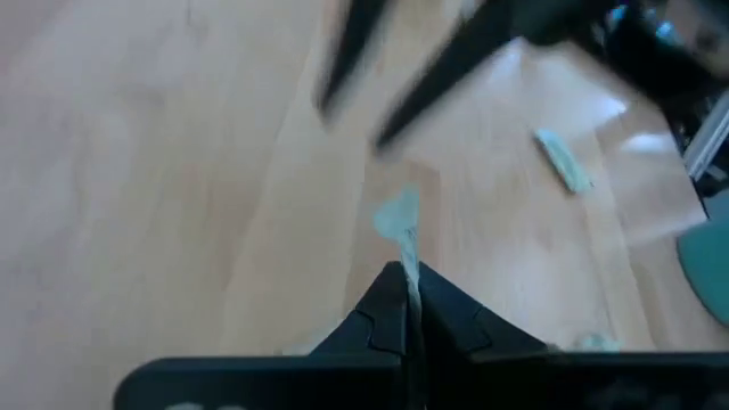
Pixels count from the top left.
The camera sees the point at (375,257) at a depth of 16.9 cm.
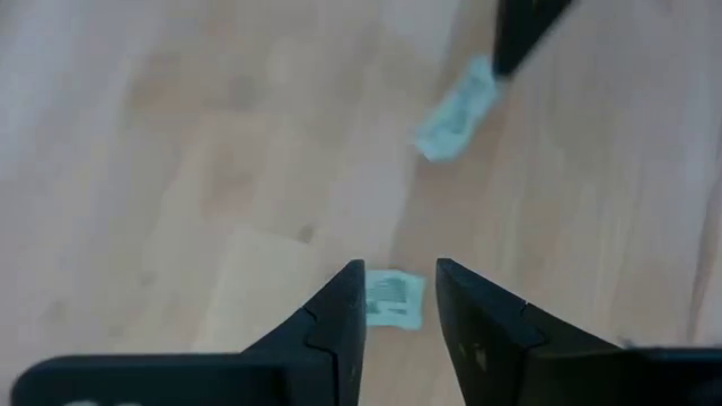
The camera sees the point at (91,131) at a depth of 22.1 cm.
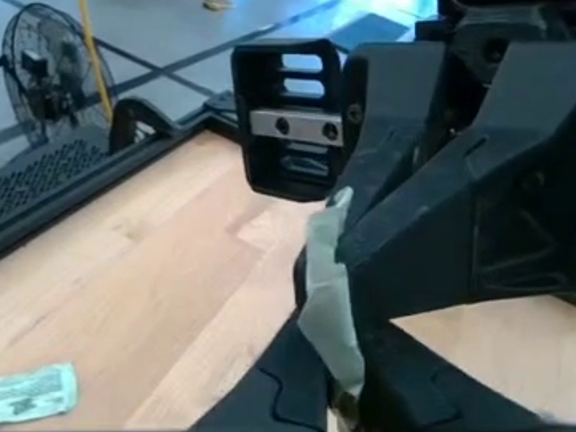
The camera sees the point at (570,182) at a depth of 11.5 cm.
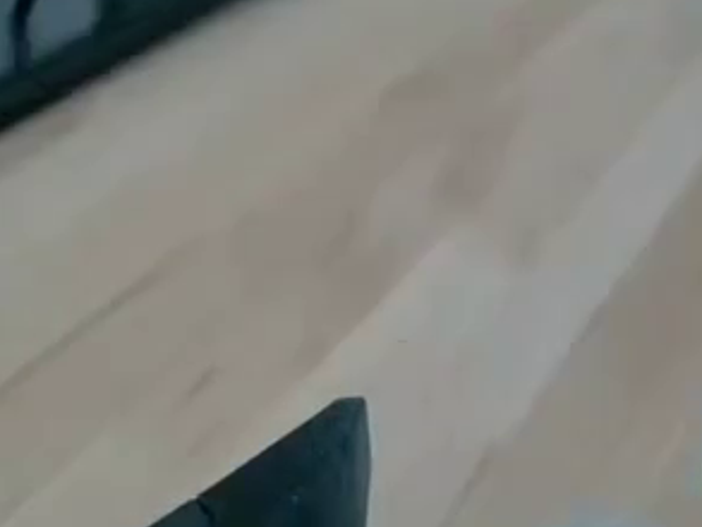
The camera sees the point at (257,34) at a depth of 48.1 cm.
